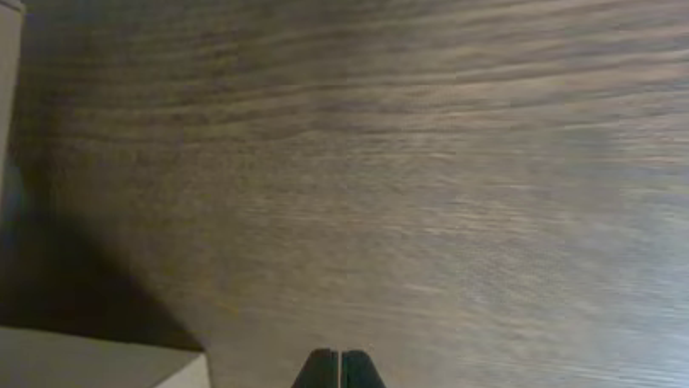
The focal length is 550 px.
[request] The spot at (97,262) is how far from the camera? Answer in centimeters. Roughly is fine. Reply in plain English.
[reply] The spot at (97,262) has a depth from the camera of 25 centimeters.
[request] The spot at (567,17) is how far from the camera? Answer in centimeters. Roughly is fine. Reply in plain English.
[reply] The spot at (567,17) has a depth from the camera of 15 centimeters.
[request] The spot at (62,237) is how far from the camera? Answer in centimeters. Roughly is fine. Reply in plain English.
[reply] The spot at (62,237) has a depth from the camera of 26 centimeters.
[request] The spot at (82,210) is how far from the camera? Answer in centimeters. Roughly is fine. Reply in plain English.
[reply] The spot at (82,210) has a depth from the camera of 25 centimeters.
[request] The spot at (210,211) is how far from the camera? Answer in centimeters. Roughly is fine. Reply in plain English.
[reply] The spot at (210,211) has a depth from the camera of 22 centimeters.
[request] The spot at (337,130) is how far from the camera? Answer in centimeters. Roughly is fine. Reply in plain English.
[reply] The spot at (337,130) has a depth from the camera of 19 centimeters.
